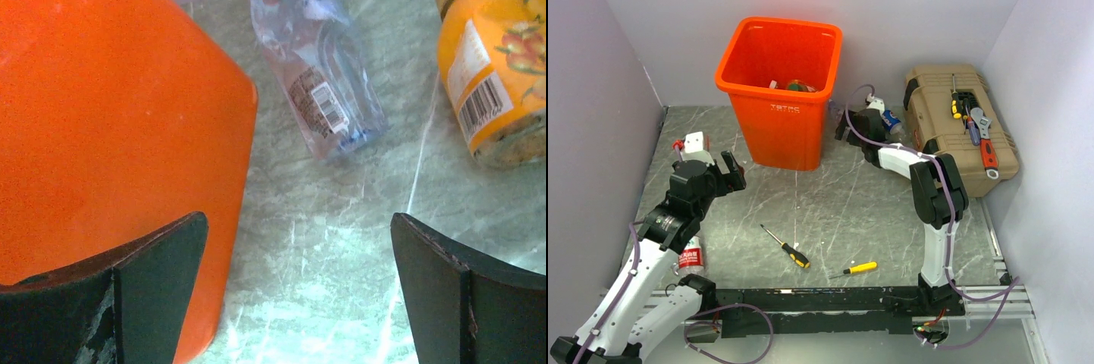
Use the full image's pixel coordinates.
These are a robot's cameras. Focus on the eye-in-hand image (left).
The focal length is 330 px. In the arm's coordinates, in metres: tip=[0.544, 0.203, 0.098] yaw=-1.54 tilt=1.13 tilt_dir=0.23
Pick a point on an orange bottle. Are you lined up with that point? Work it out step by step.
Orange bottle: pixel (524, 80)
Where the gripper would land if it went straight down: (349, 231)
Offset right in the picture ≈ 0.098 m
Offset up in the picture ≈ 0.058 m
Picture right, in the arm's axes = (cos(yaw), sin(yaw)) = (cos(-1.54), sin(-1.54)) = (0.031, -1.000)
Picture up, in the arm's axes = (-sin(yaw), cos(yaw)) = (1.000, 0.031)
Move = offset right * picture right + offset up * picture up = 0.098 * (0.031, -1.000) + 0.058 * (1.000, 0.031) = (0.061, -0.096) m
Goal = tip + move = (0.544, 0.203) + (0.061, -0.096) = (0.605, 0.107) m
Distance to move = sqrt(0.061^2 + (-0.096)^2) = 0.114 m
Lined up (within 0.02 m)? 0.114 >= 0.02, so no
